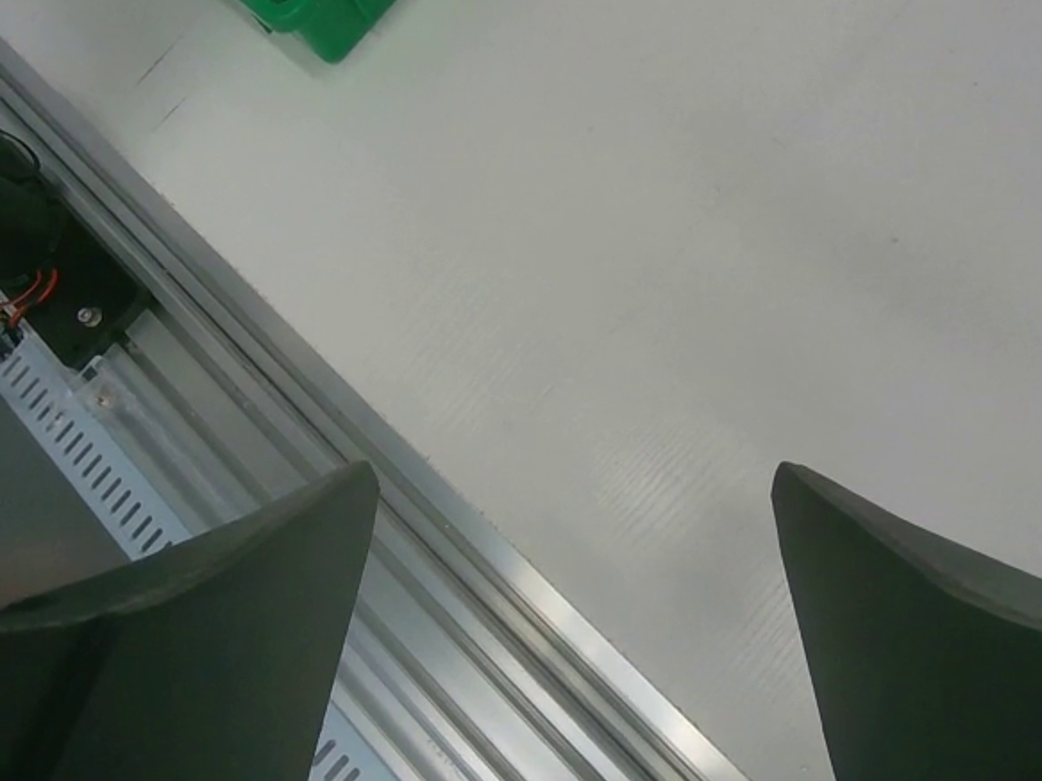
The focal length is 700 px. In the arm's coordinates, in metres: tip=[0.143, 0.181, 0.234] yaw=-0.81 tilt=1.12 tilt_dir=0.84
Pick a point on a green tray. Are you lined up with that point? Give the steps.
Green tray: at (331, 4)
Spot straight below the gripper: (646, 538)
Gap right in the image ≈ -0.175 m
Gap up in the image ≈ 0.315 m
Image right, in the arm's axes = (cos(yaw), sin(yaw)) = (cos(-0.81), sin(-0.81)) = (0.689, -0.724)
Image up, in the arm's axes = (-sin(yaw), cos(yaw)) = (0.724, 0.689)
Move = gap right × image right + gap up × image up = -0.175 × (0.689, -0.724) + 0.315 × (0.724, 0.689) = (0.107, 0.344) m
Target = tip + move = (0.143, 0.181) + (0.107, 0.344) = (0.250, 0.525) m
Length of the move = √(0.107² + 0.344²) = 0.360 m
Lined up (within 0.02 m)? 0.360 ≥ 0.02, so no
